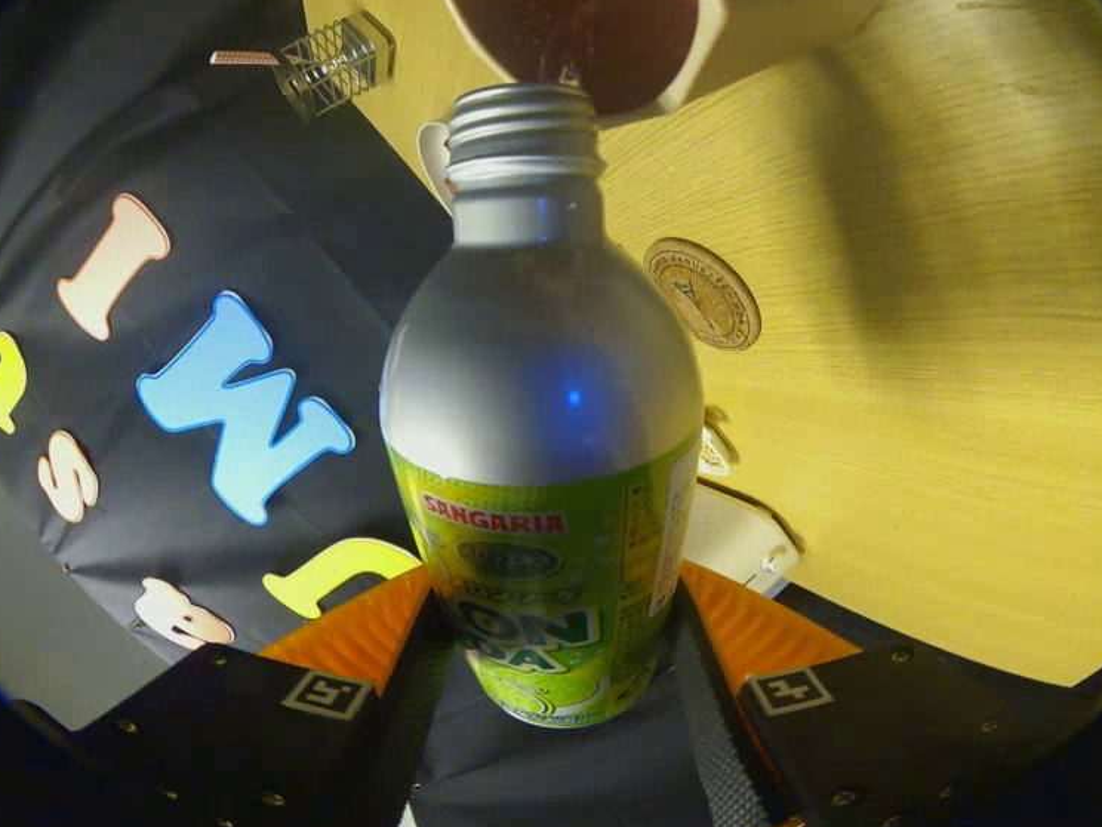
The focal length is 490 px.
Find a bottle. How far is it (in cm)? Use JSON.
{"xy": [542, 394], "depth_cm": 7.4}
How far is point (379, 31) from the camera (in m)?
0.298
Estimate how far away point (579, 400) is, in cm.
7.5
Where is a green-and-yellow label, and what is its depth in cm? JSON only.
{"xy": [550, 558], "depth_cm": 8.4}
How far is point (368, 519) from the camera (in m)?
0.696
